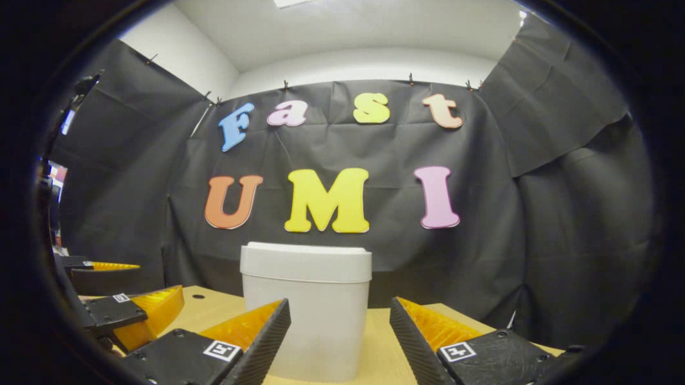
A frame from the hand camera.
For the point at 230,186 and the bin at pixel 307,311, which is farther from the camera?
the point at 230,186
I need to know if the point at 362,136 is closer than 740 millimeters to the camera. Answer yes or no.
no
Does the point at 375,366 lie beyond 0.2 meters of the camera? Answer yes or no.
yes
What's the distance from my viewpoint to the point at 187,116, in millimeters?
1027 millimeters
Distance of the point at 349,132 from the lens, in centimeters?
98.9 centimeters
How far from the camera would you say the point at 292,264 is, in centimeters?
25.8 centimeters
